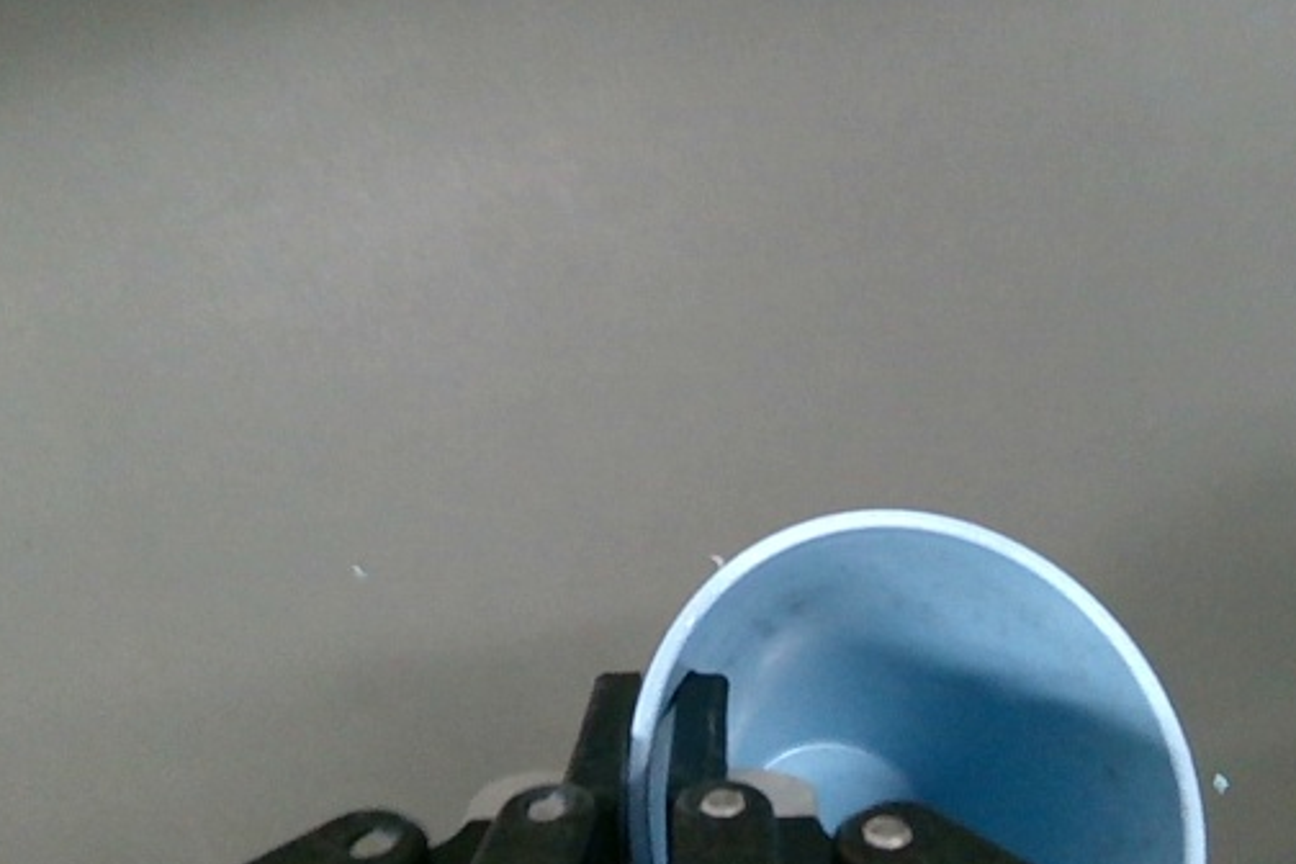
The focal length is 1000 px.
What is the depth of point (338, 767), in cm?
51.0
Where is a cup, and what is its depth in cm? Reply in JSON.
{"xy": [947, 721], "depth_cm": 19.1}
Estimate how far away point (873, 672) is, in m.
0.20
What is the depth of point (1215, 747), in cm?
43.1
